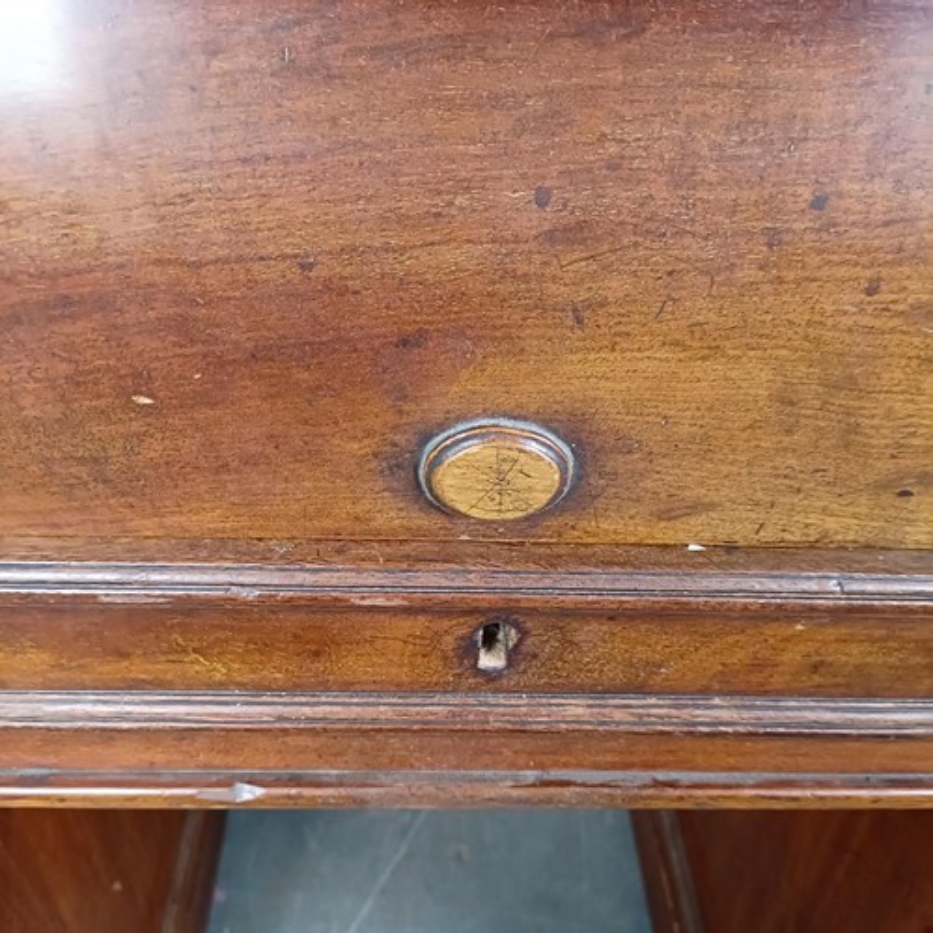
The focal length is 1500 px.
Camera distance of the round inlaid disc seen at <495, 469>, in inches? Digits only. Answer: 19.3
